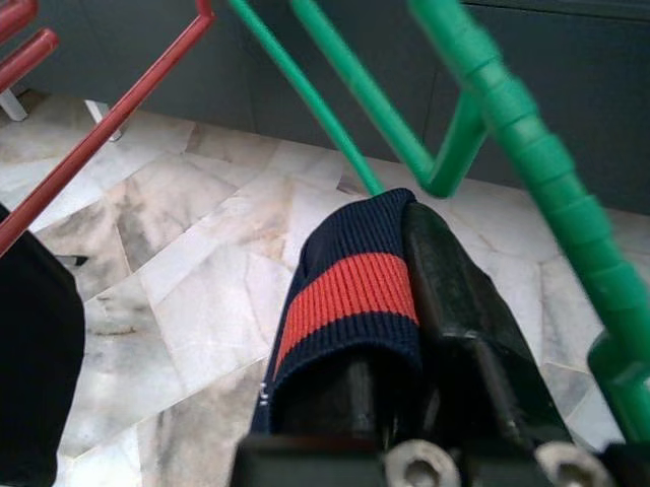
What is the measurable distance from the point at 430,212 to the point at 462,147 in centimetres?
1.5

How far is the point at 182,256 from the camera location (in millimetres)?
999

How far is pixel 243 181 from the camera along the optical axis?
1.179 metres

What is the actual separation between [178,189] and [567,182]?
1198 mm

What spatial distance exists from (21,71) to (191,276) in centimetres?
82.9

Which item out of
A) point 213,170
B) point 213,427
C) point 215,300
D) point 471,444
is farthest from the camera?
point 213,170

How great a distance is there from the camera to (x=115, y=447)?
2.379 feet

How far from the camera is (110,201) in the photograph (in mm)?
1142

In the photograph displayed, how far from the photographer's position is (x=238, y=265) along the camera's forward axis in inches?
38.37

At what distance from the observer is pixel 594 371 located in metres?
0.079

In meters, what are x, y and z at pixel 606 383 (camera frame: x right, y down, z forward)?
(0.054, 0.028, 0.077)

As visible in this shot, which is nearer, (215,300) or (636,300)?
(636,300)

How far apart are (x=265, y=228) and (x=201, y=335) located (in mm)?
318

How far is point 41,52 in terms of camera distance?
180mm

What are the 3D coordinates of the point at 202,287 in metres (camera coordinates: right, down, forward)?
(-0.284, 0.116, 0.937)

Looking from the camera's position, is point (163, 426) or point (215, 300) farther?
point (215, 300)

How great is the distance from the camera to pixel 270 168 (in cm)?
120.9

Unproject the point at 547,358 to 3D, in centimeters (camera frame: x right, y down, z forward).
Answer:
(44.2, 24.1, 80.2)

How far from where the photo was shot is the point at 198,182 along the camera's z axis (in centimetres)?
118.3

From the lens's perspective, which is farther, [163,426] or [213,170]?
[213,170]

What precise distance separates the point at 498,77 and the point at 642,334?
2.04 inches

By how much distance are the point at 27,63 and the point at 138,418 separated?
751mm

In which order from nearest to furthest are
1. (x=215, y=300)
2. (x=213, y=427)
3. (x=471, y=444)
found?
(x=471, y=444), (x=213, y=427), (x=215, y=300)
